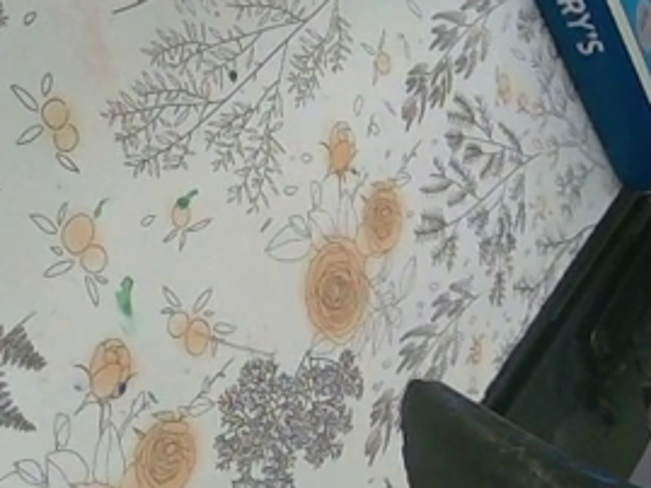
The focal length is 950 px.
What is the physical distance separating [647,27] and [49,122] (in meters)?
0.362

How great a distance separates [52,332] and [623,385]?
0.404 metres

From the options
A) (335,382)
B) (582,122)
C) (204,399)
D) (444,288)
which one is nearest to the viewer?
(204,399)

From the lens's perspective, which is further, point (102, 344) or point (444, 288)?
point (444, 288)

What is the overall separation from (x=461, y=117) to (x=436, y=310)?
0.295 ft

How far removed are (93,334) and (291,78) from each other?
0.130 metres

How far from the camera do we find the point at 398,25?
41.4cm

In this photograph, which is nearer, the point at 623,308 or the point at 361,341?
the point at 361,341

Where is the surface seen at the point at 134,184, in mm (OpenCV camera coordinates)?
(-61, -19, 300)

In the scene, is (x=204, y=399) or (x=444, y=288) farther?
(x=444, y=288)

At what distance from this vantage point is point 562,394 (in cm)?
53.3

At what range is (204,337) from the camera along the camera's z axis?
12.75 inches

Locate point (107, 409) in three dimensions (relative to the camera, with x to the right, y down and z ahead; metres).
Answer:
(-0.068, 0.052, 0.291)

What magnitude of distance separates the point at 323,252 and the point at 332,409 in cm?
6.2

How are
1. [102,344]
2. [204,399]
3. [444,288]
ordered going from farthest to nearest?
1. [444,288]
2. [204,399]
3. [102,344]

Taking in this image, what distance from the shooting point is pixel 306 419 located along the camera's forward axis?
0.367 m

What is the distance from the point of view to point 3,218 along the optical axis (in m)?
0.262

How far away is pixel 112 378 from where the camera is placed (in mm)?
292

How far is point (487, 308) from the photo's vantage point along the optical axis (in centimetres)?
47.2

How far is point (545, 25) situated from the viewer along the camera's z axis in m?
0.517

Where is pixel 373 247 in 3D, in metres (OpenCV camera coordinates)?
(0.019, 0.002, 0.400)

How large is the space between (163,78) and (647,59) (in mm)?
310

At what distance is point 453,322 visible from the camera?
44.8 cm
